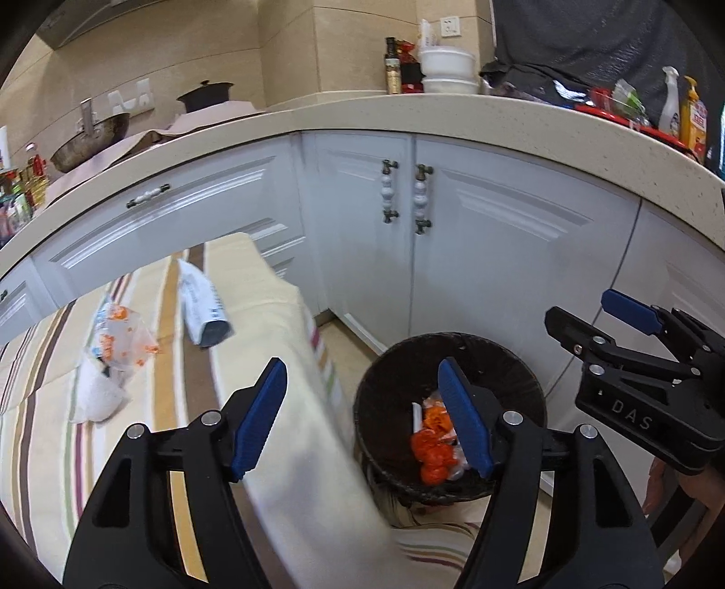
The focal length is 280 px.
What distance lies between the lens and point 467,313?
463 millimetres

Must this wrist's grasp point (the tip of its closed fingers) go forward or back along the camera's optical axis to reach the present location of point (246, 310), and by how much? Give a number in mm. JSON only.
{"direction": "forward", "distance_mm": 111}

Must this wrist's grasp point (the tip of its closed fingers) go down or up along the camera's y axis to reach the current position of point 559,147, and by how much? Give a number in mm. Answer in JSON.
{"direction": "up", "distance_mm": 181}

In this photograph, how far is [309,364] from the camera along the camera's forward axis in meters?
0.204

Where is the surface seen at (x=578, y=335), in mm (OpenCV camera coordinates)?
(108, 22, 110)

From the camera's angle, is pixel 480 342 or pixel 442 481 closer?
pixel 442 481

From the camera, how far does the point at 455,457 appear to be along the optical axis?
0.335 m

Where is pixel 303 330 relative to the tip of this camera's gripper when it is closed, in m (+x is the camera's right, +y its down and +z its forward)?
(-0.052, -0.002, 0.109)

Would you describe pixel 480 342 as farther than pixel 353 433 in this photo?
Yes

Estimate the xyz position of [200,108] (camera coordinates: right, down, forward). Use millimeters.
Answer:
(-503, -567, 611)

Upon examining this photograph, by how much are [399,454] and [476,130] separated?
1.389ft

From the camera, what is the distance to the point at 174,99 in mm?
709

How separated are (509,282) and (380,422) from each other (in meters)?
0.270

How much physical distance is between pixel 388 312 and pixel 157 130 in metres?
0.734

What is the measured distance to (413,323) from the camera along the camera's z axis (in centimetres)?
61.4

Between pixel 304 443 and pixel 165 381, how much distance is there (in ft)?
0.429

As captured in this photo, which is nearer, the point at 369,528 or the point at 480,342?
the point at 369,528

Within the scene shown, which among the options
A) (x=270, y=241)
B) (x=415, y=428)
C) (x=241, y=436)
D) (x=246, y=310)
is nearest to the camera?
(x=241, y=436)

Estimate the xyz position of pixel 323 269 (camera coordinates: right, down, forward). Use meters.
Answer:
(-0.129, -0.075, 0.894)

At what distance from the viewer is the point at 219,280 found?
0.945 feet

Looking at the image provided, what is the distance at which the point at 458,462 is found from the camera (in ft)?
1.078

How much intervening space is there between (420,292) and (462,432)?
474 millimetres

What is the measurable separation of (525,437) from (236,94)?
4.344ft

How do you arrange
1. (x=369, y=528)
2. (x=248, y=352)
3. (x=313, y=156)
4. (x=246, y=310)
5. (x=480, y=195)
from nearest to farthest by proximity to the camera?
(x=369, y=528)
(x=248, y=352)
(x=246, y=310)
(x=480, y=195)
(x=313, y=156)

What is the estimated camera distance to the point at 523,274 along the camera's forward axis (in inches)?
13.46

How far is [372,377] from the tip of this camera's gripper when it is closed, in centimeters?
26.9

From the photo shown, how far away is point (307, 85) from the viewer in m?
0.686
